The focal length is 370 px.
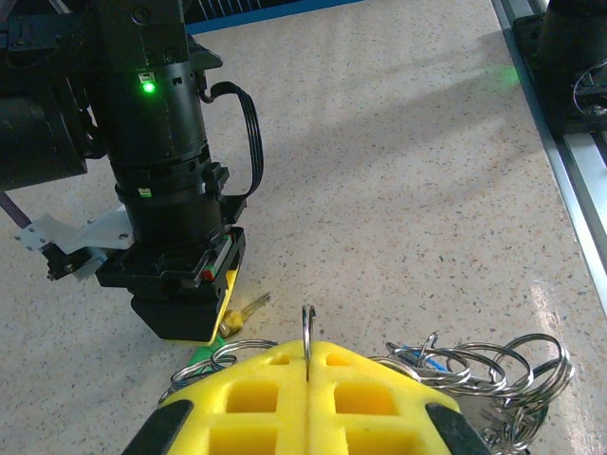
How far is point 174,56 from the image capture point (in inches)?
6.38

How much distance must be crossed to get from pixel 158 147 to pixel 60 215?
348mm

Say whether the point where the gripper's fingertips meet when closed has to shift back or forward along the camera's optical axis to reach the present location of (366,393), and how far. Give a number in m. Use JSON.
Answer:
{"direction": "back", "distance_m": 0.021}

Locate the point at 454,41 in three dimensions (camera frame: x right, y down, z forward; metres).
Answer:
(0.190, -0.233, 0.458)

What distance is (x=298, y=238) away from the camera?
339 mm

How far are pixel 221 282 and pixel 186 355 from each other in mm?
106

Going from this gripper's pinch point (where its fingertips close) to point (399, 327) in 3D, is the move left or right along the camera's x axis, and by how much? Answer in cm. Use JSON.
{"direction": "right", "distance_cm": 6.9}

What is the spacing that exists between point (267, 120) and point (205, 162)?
0.27 meters

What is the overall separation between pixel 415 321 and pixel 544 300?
0.09 metres

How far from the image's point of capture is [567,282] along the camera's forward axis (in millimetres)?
258

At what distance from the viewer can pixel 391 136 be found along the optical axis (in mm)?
387

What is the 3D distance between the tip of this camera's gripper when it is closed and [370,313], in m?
0.20

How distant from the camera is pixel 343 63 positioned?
48.9 centimetres

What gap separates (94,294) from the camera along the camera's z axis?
0.36m

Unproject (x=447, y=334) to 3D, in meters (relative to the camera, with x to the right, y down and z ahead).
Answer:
(0.101, 0.075, 0.258)

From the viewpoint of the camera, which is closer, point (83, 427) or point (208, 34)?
point (83, 427)

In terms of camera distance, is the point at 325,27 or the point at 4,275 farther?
the point at 325,27

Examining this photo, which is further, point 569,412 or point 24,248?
point 24,248

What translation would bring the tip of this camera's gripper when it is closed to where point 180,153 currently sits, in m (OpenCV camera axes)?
(-0.065, -0.072, 0.097)

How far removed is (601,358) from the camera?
0.745ft

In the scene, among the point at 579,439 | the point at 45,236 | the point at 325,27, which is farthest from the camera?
the point at 325,27

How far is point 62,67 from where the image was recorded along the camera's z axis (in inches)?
6.14

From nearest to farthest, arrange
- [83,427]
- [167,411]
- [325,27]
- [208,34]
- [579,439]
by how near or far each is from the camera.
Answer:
[167,411], [579,439], [83,427], [325,27], [208,34]

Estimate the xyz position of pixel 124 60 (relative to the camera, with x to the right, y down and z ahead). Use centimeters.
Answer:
(-7.6, -7.1, 15.6)

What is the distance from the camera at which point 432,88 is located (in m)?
0.42

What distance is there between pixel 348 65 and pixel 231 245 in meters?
0.34

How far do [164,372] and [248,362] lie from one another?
25.3 cm
